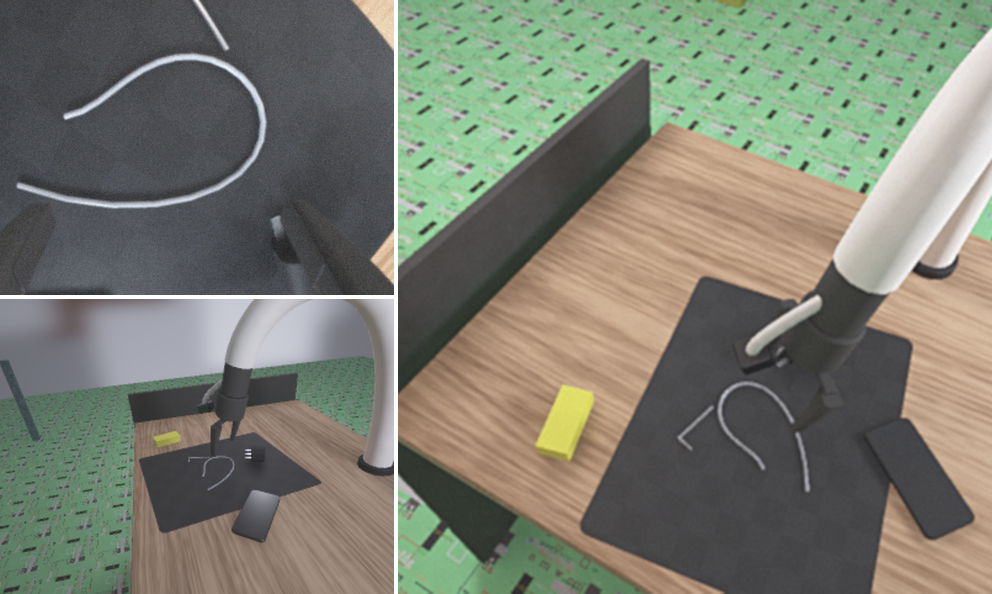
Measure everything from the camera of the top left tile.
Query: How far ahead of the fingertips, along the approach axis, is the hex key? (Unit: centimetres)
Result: 8.9
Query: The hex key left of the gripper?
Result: No.
